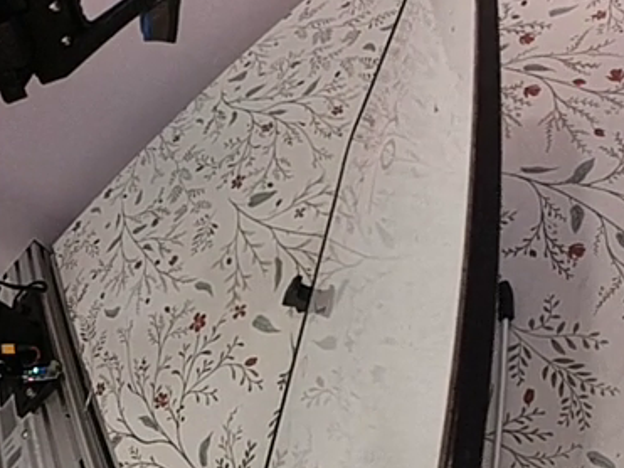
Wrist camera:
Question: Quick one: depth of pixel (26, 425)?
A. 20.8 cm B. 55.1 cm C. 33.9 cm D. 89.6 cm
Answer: B

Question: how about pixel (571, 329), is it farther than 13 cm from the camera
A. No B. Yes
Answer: B

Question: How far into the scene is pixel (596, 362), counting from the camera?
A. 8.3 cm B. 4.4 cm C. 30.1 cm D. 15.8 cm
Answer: C

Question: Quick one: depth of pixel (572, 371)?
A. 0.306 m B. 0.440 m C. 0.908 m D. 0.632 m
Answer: A

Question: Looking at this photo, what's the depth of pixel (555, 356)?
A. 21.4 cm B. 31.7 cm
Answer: B

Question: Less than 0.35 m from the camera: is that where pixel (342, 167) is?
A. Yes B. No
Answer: B

